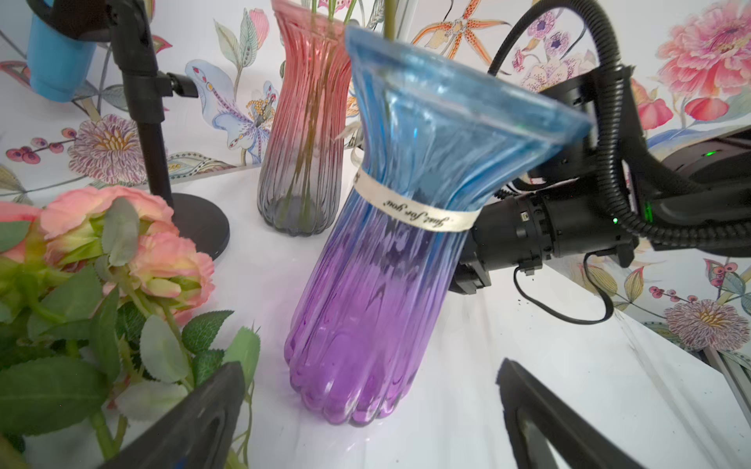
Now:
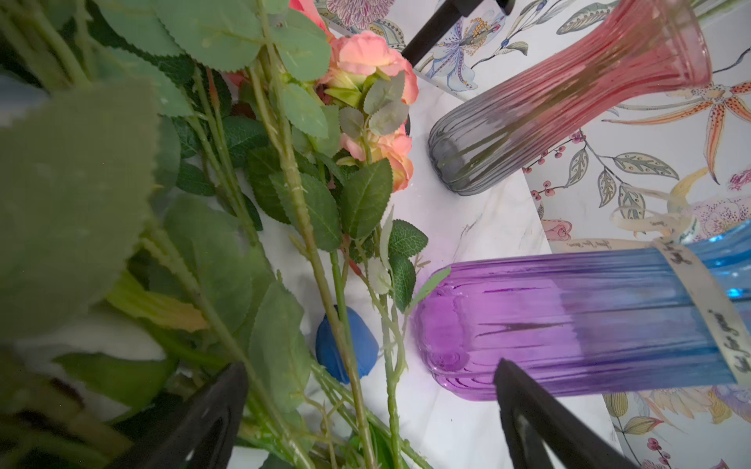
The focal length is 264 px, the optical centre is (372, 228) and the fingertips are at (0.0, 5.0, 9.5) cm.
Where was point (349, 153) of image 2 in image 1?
[119, 296]
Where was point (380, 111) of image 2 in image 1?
[116, 242]
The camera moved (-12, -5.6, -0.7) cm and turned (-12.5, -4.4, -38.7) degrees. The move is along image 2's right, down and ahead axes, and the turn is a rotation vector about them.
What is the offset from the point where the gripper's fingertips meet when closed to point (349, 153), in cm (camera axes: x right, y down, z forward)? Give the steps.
Same point in image 1: (119, 296)
Lens distortion: small
With the camera's turn undone = (119, 296) rotated by (12.5, 4.4, 38.7) degrees = (177, 79)
Disparity in x = 177 - 349 = -172 px
Pixels from centre = 177 - 372 = -195 px
Depth = (focal length · move right - pixels from centre · move ahead) / disparity = (264 · (-12) - (-195) · (-0.7)) / (-172) = (-3168 - 136.5) / (-172) = -3304.5 / (-172) = 19.2 cm
Right of the camera ≈ -1.6 cm
Down from the camera ≈ -5.1 cm
From the fingertips = (right, down, depth) - fingertips = (-1.6, -5.1, 19.2) - (0.0, 5.0, 9.5) = (-1.6, -10.1, 9.7) cm
Would the fingertips close on that exact spot? no
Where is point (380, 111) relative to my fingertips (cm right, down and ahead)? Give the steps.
Same point in image 1: (116, 242)
Lens distortion: small
With the camera's turn undone = (116, 242) rotated by (12.5, 4.4, 38.7) degrees = (199, 29)
Disparity in x = 199 - 380 = -181 px
Pixels from centre = 199 - 372 = -173 px
Depth = (focal length · move right - pixels from centre · move ahead) / disparity = (264 · (-12) - (-173) · (-0.7)) / (-181) = (-3168 - 121.1) / (-181) = -3289.1 / (-181) = 18.2 cm
Right of the camera ≈ 0.6 cm
Down from the camera ≈ -7.6 cm
From the fingertips = (right, down, depth) - fingertips = (0.6, -7.6, 18.2) - (0.0, 5.0, 9.5) = (0.6, -12.6, 8.7) cm
Would the fingertips close on that exact spot? no
